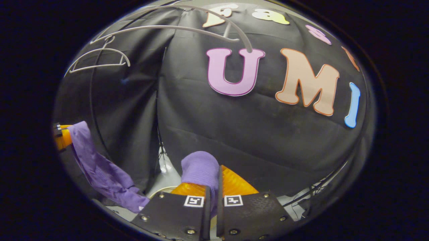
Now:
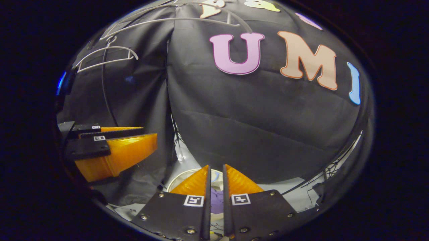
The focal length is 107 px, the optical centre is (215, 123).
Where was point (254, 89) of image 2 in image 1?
[245, 112]
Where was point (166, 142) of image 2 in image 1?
[150, 154]
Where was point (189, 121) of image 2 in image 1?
[175, 137]
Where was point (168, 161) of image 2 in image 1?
[151, 172]
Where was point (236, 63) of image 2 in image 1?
[229, 83]
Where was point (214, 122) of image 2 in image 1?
[199, 142]
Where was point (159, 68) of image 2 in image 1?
[150, 78]
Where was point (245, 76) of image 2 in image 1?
[237, 98]
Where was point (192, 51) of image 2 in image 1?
[187, 63]
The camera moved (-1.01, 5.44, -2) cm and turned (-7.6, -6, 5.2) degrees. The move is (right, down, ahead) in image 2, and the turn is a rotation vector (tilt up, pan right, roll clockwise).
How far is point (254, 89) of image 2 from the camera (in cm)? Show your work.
Match in image 1: (245, 112)
Lens distortion: too large to triangulate
Estimated depth: about 46.2 cm
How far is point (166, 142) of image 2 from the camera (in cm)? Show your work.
Match in image 1: (150, 154)
Lens distortion: too large to triangulate
Estimated depth: about 86.9 cm
